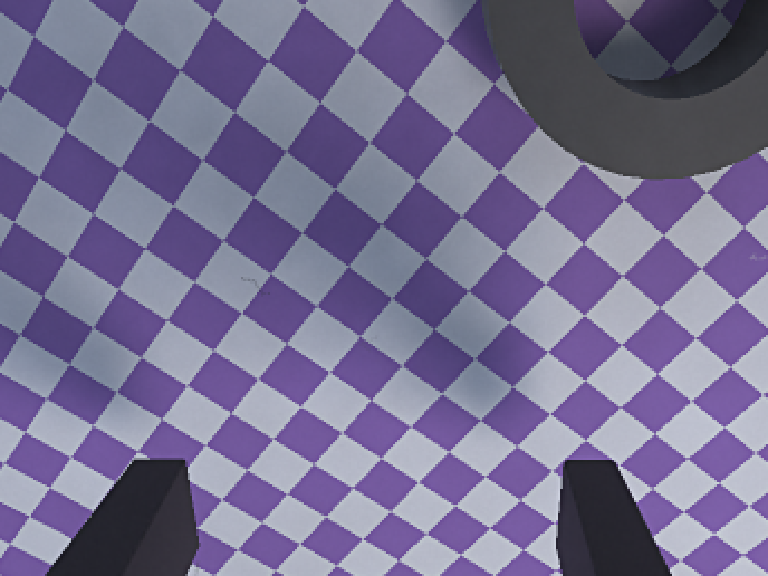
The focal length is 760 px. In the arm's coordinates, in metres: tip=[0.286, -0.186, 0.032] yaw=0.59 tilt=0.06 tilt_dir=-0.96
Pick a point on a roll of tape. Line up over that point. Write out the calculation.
Roll of tape: at (766, 48)
Going straight down, the gripper lands at: (385, 420)
Error right in the image ≈ 0.058 m
Error up in the image ≈ 0.076 m
Image right, in the arm's axes = (cos(yaw), sin(yaw)) = (cos(0.59), sin(0.59)) = (0.831, 0.556)
Image up, in the arm's axes = (-sin(yaw), cos(yaw)) = (-0.556, 0.831)
Move = error right × image right + error up × image up = 0.058 × (0.831, 0.556) + 0.076 × (-0.556, 0.831) = (0.006, 0.095) m
New position = tip + move = (0.286, -0.186) + (0.006, 0.095) = (0.292, -0.091) m
Length of the move = √(0.006² + 0.095²) = 0.095 m
Lined up before the move (within 0.02 m)? 0.095 ≥ 0.02, so no
